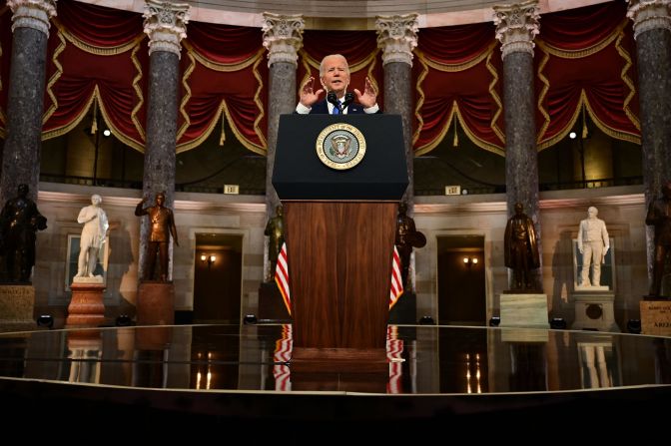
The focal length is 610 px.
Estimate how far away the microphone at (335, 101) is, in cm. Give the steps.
Edges: (329, 91), (340, 113)
Actual size parallel to the image plane ≈ 15.6 cm
Size in pixels = sqrt((340 - 329)^2 + (113 - 91)^2) = 25 px
Distance = focal length * actual size / size in pixels = 610 * 15.6 / 25 = 380.6 cm
